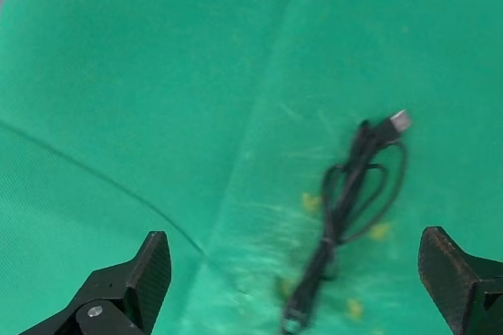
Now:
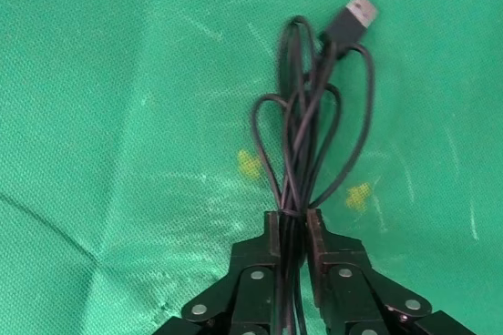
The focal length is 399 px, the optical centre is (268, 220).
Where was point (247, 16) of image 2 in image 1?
[318, 106]
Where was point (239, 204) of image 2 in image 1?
[299, 228]
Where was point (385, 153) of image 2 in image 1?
[401, 203]
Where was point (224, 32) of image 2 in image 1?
[303, 115]
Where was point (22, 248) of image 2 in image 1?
hidden
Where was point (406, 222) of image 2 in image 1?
[411, 253]
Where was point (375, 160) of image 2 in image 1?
[394, 208]
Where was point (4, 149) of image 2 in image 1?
[159, 178]
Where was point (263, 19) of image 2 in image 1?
[329, 108]
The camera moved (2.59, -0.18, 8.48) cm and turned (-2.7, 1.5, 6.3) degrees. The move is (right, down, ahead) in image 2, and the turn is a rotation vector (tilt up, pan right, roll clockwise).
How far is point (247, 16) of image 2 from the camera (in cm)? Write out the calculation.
Same point in image 1: (318, 106)
Lens distortion: small
Corrected for the turn = (318, 106) rotated by (2.7, -1.5, -6.3) degrees = (294, 81)
Disparity in y = 81 - 16 = 65 px
Pixels from centre = 81 - 220 = -139 px
Depth = (focal length * move down - pixels from centre * move ahead) / disparity = (399 * (-0.18) - (-139) * 8.48) / 65 = (-71.82 - (-1178.72)) / 65 = 1106.9 / 65 = 17.0 cm
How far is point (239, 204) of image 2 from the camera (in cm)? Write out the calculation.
Same point in image 1: (299, 228)
Lens distortion: small
Corrected for the turn = (299, 228) rotated by (2.7, -1.5, -6.3) degrees = (288, 206)
Disparity in x = 288 - 239 = 49 px
Pixels from centre = 288 - 268 = 20 px
Depth = (focal length * move right - pixels from centre * move ahead) / disparity = (399 * 2.59 - 20 * 8.48) / 49 = (1033.41 - 169.6) / 49 = 863.81 / 49 = 17.6 cm
